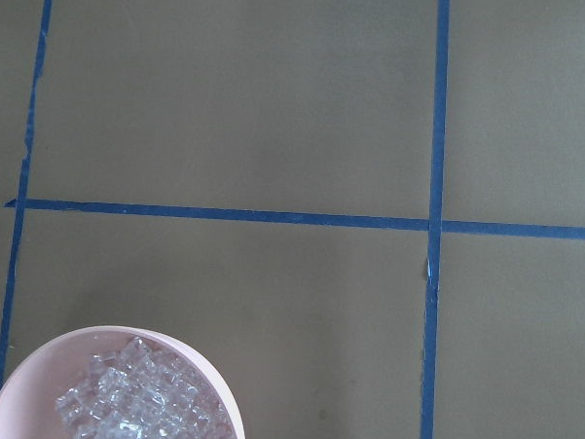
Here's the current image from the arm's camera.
| camera range to the surface at (443, 305) | 15.4 inches |
| lens-to-surface at (185, 234) distance | 16.8 inches |
| sensor-to-surface at (340, 371) distance | 15.6 inches |
